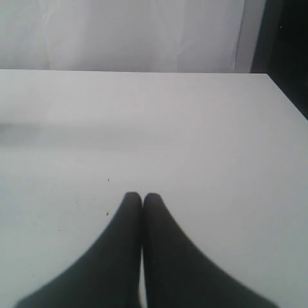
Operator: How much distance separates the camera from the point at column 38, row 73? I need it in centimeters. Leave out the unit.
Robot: 69.4
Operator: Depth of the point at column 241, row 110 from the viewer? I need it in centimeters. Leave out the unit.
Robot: 58.1
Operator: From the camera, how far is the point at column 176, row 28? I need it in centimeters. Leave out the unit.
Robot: 67.3
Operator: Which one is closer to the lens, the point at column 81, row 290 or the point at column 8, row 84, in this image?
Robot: point at column 81, row 290
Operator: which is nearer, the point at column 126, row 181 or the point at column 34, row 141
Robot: point at column 126, row 181
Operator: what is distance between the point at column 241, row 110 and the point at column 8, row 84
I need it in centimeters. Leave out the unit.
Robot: 46.8
